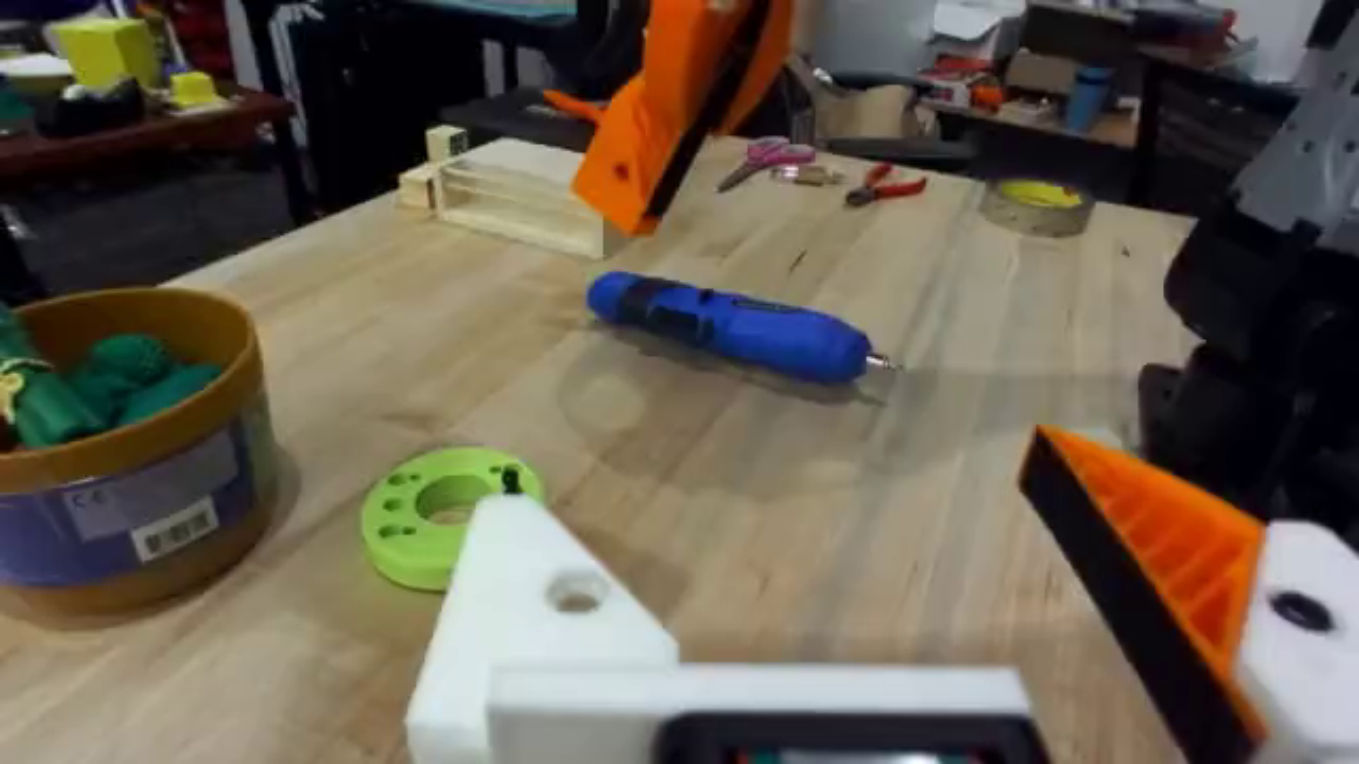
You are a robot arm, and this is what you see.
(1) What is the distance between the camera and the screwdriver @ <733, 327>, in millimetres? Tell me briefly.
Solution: The camera sees the screwdriver @ <733, 327> at a depth of 519mm.
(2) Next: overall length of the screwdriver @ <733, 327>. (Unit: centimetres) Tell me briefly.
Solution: The real-world length of the screwdriver @ <733, 327> comes to approximately 22.1cm.
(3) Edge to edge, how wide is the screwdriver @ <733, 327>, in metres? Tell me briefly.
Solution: A gripper closing on the screwdriver @ <733, 327> needs an opening of about 0.045m.
